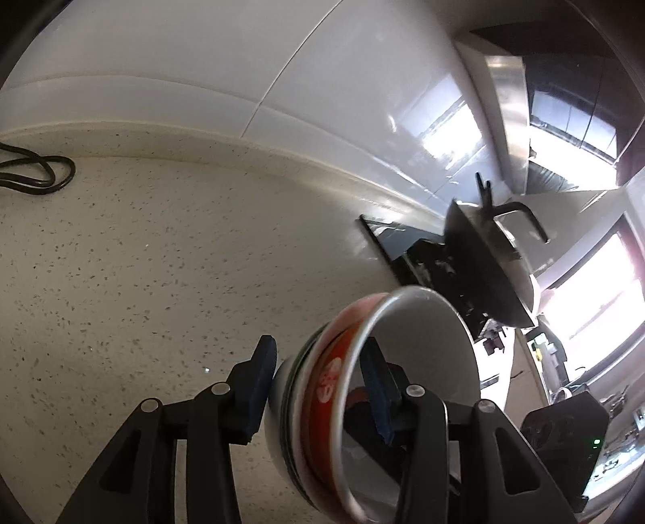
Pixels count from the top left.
**Question:** Estimate the distance between the camera and the dark wok at (484, 250).
**Answer:** Around 0.292 meters.

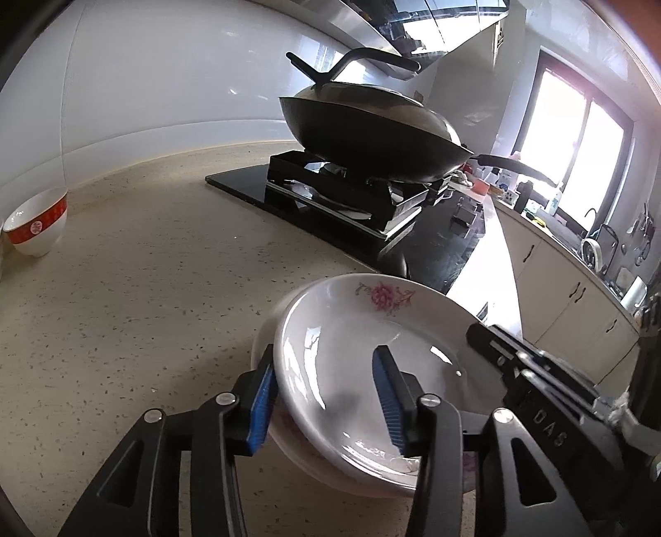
**Question:** Estimate the distance between the camera and the speckled beige bench at (124, 297).
**Answer:** Around 0.161 meters.

